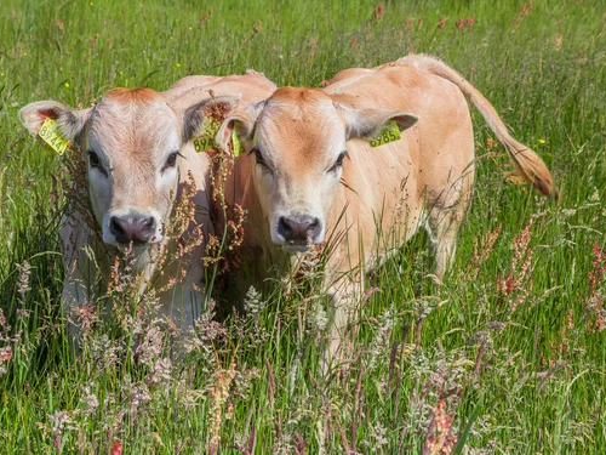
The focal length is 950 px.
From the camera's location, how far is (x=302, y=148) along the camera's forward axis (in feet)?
13.1

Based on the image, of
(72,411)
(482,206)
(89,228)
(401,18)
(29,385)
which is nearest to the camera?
(72,411)

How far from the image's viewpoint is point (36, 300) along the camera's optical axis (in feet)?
13.7

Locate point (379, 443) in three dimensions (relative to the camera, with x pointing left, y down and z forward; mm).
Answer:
(-180, 505, 2226)

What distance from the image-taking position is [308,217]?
3.69m

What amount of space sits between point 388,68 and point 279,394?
115 inches

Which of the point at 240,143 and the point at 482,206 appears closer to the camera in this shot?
the point at 240,143

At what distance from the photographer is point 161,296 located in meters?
4.22

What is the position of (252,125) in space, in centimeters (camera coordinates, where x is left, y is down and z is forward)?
(22, -45, 418)

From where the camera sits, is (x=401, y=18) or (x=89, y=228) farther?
(x=401, y=18)

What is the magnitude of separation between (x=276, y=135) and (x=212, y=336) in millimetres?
1405

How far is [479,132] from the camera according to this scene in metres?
6.31

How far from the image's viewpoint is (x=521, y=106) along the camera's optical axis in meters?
6.46

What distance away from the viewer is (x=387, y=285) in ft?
13.5

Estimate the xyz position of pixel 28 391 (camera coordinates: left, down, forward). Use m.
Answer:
(0.99, 0.59, 3.45)

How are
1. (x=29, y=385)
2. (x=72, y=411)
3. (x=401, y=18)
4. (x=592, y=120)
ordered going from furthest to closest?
(x=401, y=18)
(x=592, y=120)
(x=29, y=385)
(x=72, y=411)

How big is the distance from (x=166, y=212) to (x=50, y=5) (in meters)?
5.10

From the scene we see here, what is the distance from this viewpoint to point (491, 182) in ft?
17.3

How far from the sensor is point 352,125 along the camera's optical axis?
172 inches

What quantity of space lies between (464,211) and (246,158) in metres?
1.32

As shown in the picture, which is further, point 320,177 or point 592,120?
point 592,120

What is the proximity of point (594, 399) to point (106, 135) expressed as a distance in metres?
2.12

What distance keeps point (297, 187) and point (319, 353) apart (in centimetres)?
104
